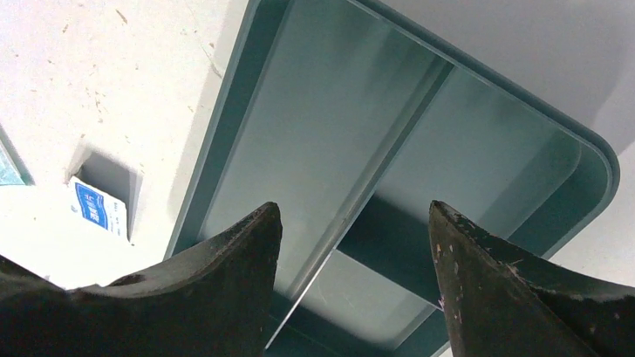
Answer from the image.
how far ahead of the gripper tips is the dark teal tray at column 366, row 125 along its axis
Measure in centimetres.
4.7
